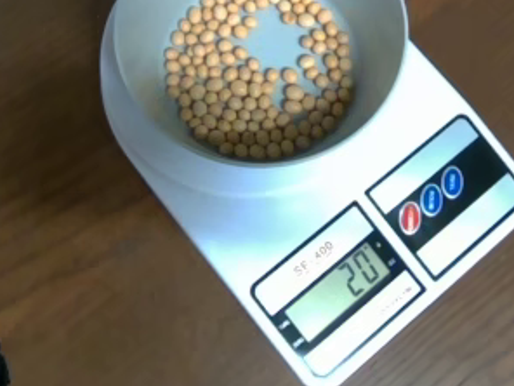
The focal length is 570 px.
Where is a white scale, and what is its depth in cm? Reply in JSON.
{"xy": [341, 235], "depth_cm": 27.3}
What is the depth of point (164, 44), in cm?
26.5
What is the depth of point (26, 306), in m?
0.278
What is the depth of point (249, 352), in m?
0.277
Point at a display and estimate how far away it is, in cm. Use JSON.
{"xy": [353, 279], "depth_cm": 27.0}
